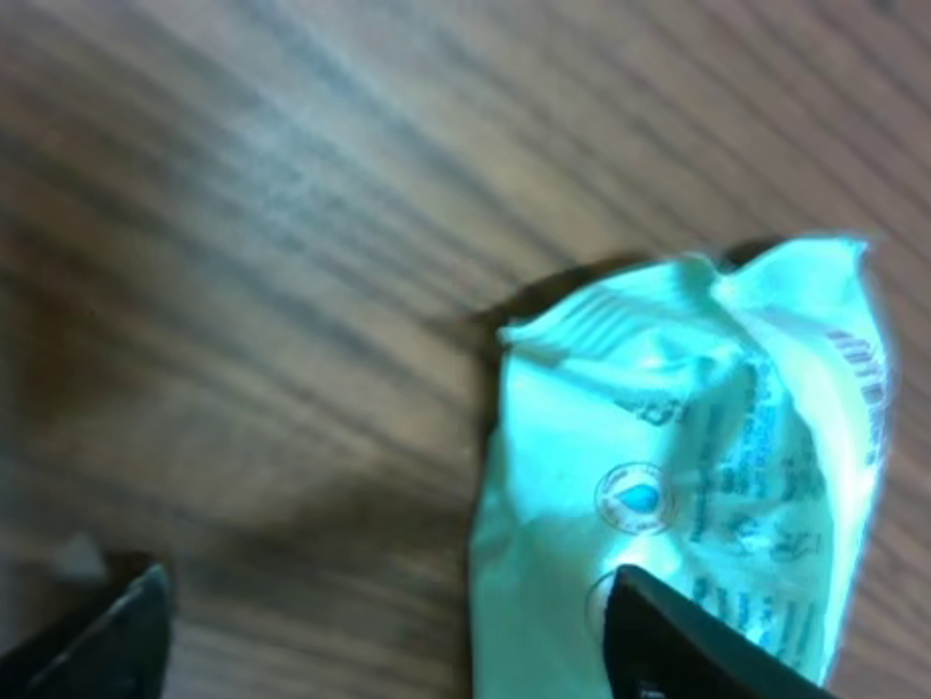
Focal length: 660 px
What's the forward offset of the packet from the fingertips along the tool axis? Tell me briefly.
About 0.021 meters.
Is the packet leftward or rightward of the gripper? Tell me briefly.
Right for the packet.
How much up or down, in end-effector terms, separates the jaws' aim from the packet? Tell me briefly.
Target offset 0.010 meters up.
